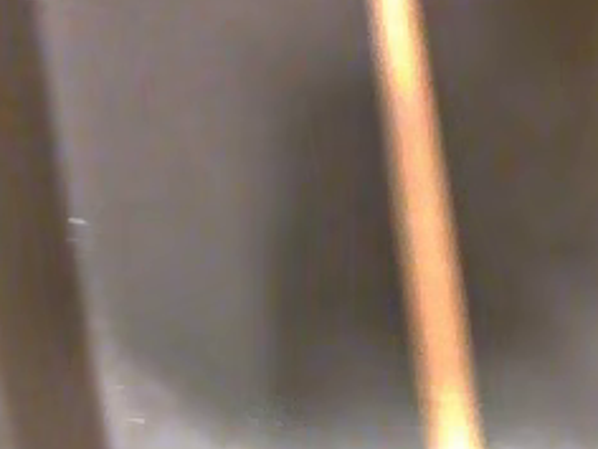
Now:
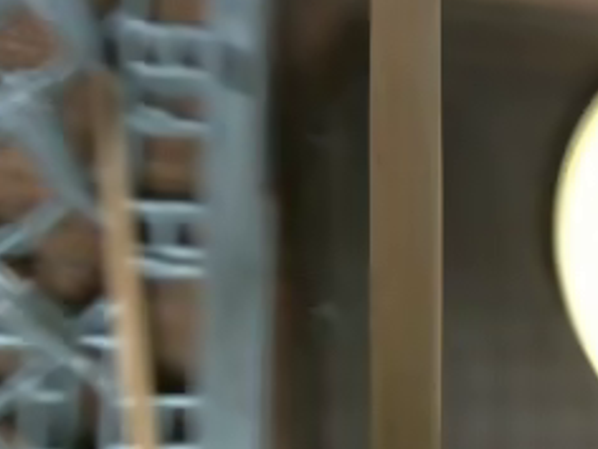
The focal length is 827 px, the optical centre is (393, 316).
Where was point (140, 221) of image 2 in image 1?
out of view
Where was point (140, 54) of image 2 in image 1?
out of view
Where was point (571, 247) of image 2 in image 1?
out of view
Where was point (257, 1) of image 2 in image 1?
out of view
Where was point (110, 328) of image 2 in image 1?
out of view
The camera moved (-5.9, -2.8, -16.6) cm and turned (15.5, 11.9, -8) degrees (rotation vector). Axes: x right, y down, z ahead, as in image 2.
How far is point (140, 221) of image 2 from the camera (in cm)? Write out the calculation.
Same point in image 1: out of view, so can't triangulate
Depth ≈ 28.5 cm
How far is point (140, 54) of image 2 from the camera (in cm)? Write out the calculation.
Same point in image 1: out of view, so can't triangulate
Depth ≈ 29.7 cm
